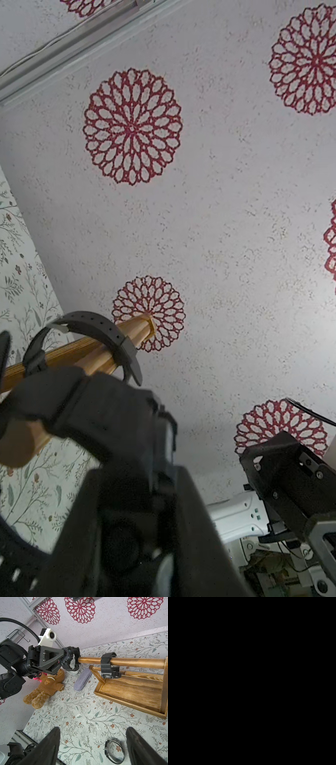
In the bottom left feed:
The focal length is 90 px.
Tell me how to nudge the arm so it's aiming right at the chunky black watch at pixel (x=72, y=658). Report lengths in cm. left by 6.7cm / up by 1.4cm
Distance the end effector must still advance to come level with the chunky black watch at pixel (x=72, y=658)? Report lengths in cm. 22.0cm
